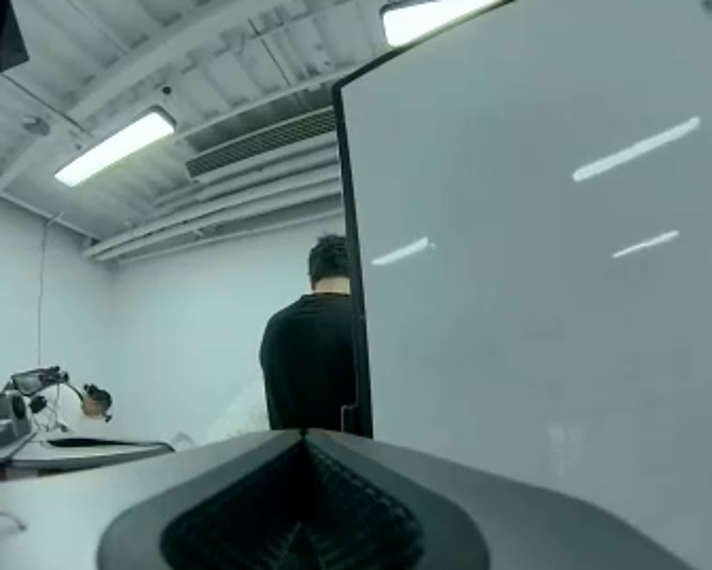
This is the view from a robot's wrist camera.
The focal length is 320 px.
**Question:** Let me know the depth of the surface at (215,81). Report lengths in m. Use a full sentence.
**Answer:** The surface at (215,81) is at a depth of 1.588 metres.

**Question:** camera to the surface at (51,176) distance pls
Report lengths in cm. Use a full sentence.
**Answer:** In this image, the depth of the surface at (51,176) is roughly 196.8 centimetres.

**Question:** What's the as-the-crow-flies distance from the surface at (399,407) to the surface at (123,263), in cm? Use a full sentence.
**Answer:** The distance from the surface at (399,407) to the surface at (123,263) is 382.7 centimetres.

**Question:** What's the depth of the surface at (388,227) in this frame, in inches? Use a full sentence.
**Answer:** The z-distance from the camera to the surface at (388,227) is 17.3 inches.

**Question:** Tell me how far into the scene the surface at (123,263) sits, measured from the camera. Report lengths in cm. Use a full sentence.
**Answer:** The camera sees the surface at (123,263) at a depth of 307.0 centimetres.

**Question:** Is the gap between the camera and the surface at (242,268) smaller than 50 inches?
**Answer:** no

